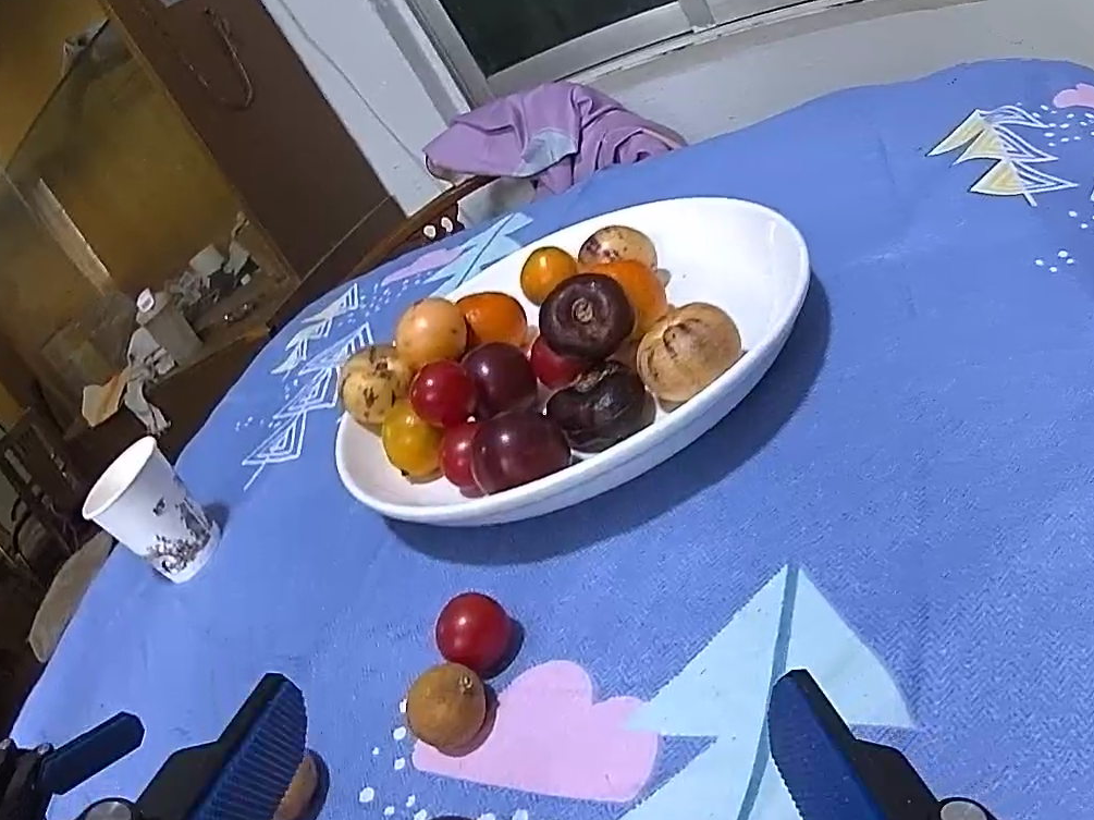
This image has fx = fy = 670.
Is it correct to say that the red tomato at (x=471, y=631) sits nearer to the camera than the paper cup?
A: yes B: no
A
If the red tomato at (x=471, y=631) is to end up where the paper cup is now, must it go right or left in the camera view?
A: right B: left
B
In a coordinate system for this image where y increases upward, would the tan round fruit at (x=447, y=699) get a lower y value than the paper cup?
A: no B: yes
B
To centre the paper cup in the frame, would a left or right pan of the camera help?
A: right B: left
B
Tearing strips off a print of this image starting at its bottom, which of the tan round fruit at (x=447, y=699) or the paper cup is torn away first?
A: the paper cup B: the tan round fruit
B
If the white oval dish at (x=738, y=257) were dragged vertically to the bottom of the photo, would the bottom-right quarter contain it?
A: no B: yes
B
